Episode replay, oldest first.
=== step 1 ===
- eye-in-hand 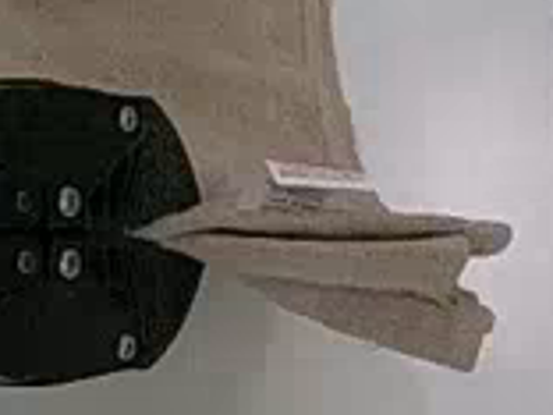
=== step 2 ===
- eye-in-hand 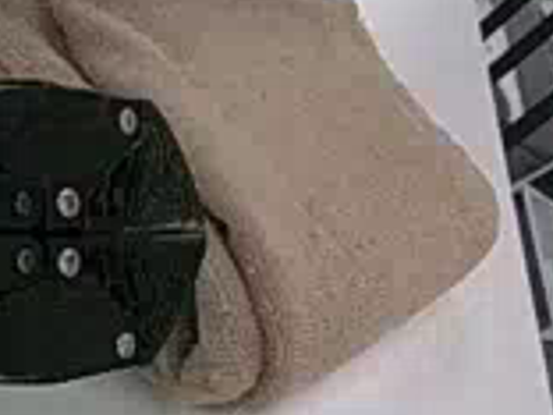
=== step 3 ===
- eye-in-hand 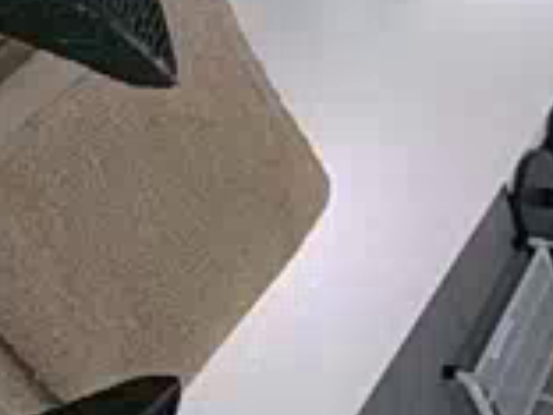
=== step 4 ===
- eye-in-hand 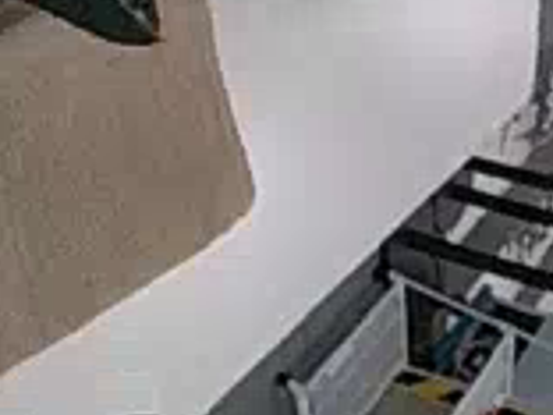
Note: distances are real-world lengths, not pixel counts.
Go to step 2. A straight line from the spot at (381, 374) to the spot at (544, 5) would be 3864 mm long.
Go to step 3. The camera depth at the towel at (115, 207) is 322 mm.
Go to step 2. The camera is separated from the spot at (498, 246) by 429 mm.
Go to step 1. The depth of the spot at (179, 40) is 375 mm.
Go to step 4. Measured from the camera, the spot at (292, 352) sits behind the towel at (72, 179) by 1831 mm.
